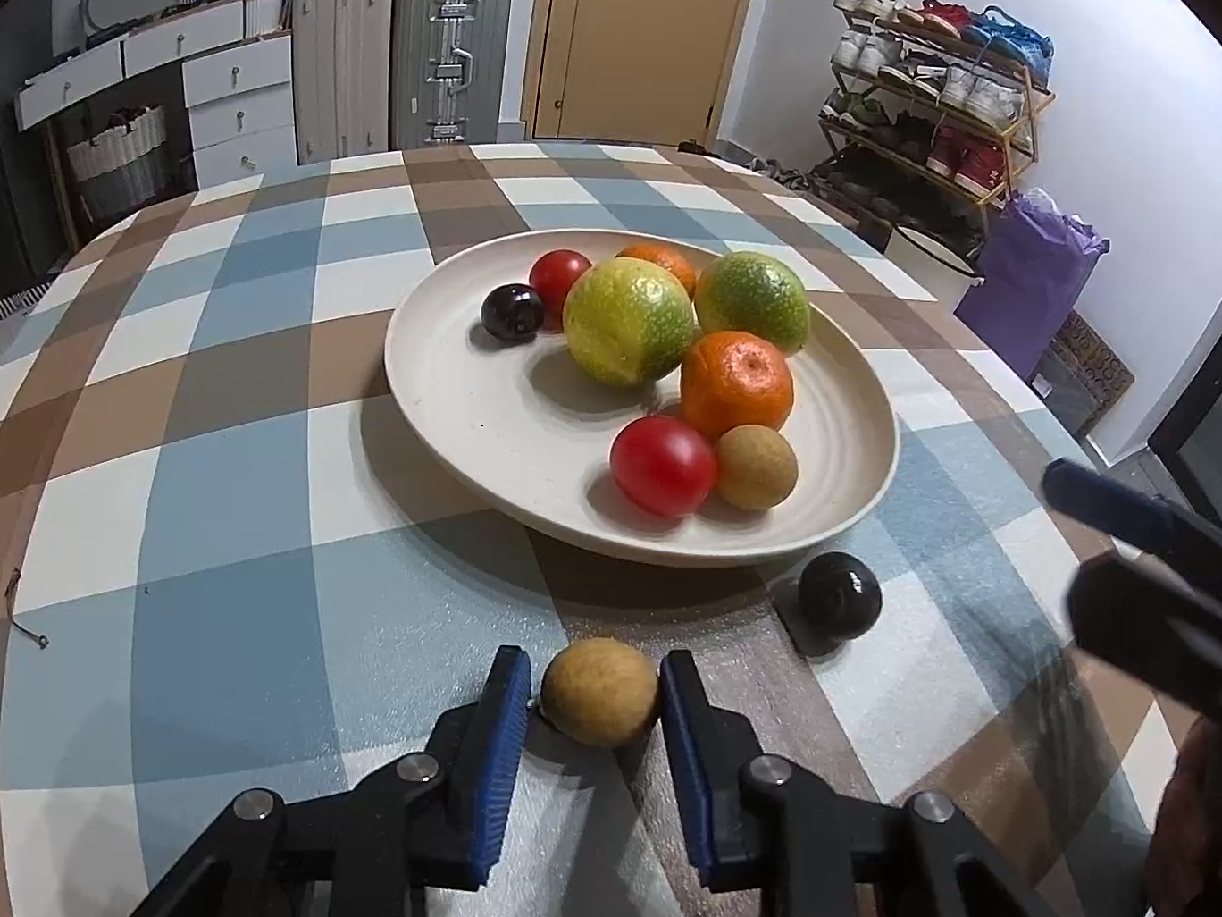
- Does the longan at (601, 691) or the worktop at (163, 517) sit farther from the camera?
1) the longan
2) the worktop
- 2
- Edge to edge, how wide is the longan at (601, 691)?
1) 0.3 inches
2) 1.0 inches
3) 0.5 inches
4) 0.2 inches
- 2
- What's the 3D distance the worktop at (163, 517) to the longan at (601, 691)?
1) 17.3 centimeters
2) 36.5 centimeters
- 1
